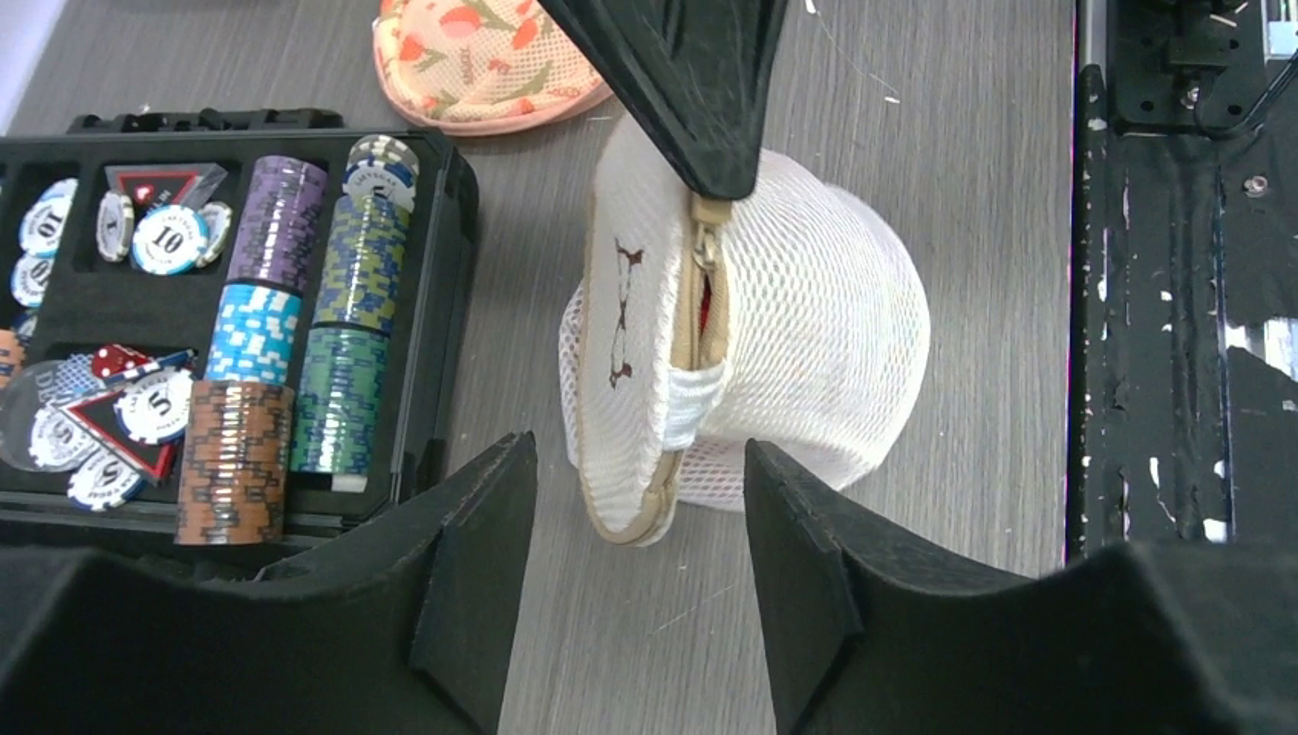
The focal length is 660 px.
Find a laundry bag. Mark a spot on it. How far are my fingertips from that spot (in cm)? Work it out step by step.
Where the fingertips would meet: at (637, 451), depth ~ 14.9 cm
Laundry bag: at (746, 325), depth ~ 17.3 cm
Forward = object depth - fingertip depth = 17.3 - 14.9 = 2.4 cm
Right of the fingertips ~ 2.8 cm
Down from the fingertips ~ -3.0 cm
Total distance = sqrt(forward**2 + right**2 + down**2) = sqrt(2.4**2 + 2.8**2 + (-3.0)**2) = 4.8 cm
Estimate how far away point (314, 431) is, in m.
0.301
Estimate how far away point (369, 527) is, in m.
0.092
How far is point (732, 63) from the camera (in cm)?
14.1
